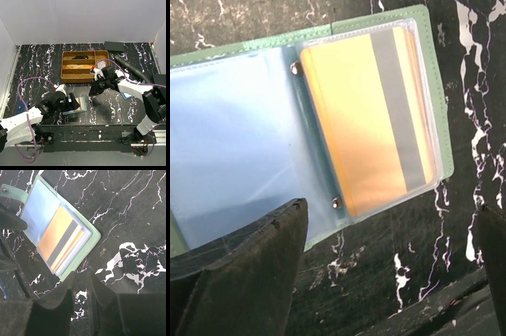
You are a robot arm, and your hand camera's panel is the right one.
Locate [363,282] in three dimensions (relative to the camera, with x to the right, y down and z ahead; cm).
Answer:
(1.6, 7.0, 21.2)

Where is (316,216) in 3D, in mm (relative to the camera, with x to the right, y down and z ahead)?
(-10, 24, 179)

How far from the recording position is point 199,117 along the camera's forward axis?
148 millimetres

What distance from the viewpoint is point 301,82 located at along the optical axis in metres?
0.161

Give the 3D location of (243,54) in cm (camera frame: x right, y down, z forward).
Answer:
(-3.8, -4.7, 15.1)

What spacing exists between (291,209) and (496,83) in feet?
0.569

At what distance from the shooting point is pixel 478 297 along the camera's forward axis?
27.0cm

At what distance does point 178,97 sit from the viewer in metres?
0.144

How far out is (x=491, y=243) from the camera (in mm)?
124

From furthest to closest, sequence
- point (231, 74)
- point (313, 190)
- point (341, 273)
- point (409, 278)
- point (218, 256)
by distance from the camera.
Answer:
1. point (409, 278)
2. point (341, 273)
3. point (313, 190)
4. point (231, 74)
5. point (218, 256)

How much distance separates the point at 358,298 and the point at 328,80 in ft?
0.433

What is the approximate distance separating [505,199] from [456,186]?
0.059m

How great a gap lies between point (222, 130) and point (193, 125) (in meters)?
0.011

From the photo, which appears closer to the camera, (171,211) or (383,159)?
(171,211)

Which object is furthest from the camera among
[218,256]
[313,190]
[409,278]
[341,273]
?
[409,278]

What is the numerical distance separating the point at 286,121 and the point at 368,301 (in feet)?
0.414

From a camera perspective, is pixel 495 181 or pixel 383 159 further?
pixel 495 181

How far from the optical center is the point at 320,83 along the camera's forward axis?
0.162 metres

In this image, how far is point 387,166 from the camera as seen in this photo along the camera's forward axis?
7.19 inches

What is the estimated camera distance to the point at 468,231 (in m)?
0.244

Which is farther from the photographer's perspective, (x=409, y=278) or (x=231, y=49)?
(x=409, y=278)

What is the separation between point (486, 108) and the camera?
0.228m

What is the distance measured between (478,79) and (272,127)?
0.142m
